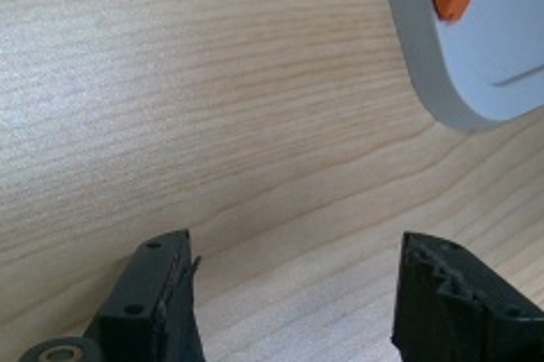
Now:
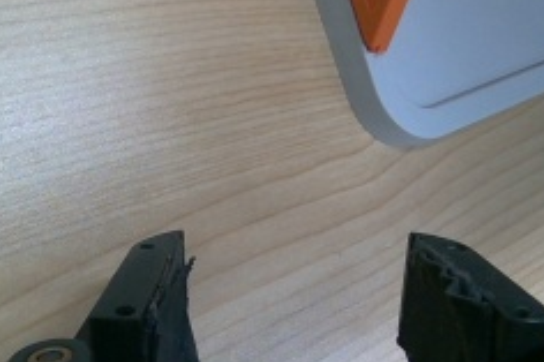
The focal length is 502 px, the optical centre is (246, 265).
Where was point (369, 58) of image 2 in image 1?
[440, 28]
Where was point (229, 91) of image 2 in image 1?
[282, 63]
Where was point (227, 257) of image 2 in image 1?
[276, 252]
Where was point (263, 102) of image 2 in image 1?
[319, 77]
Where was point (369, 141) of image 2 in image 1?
[430, 123]
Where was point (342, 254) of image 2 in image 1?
[398, 249]
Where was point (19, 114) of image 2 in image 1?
[48, 87]
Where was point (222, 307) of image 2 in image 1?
[270, 309]
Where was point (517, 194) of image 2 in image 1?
out of view
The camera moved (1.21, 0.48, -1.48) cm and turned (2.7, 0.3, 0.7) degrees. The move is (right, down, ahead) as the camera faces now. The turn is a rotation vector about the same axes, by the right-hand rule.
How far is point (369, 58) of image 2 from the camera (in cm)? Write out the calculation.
In image 1: (440, 28)
Lens distortion: small
Without the rotation = (440, 28) rotated by (-2.7, -0.3, -0.7) degrees = (430, 54)
Shift in x = 430 − 369 = 61 px
Pixels from centre = 430 − 246 = 184 px
Depth = (focal length × move right − pixels from centre × move ahead) / shift = (502 × 1.21 − 184 × (-1.48)) / 61 = (607.42 − (-272.32)) / 61 = 879.74 / 61 = 14.4 cm
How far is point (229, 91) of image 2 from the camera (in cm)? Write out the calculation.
In image 1: (282, 63)
Lens distortion: small
Without the rotation = (282, 63) rotated by (-2.7, -0.3, -0.7) degrees = (276, 90)
Shift in x = 276 − 229 = 47 px
Pixels from centre = 276 − 246 = 30 px
Depth = (focal length × move right − pixels from centre × move ahead) / shift = (502 × 1.21 − 30 × (-1.48)) / 47 = (607.42 − (-44.4)) / 47 = 651.82 / 47 = 13.9 cm
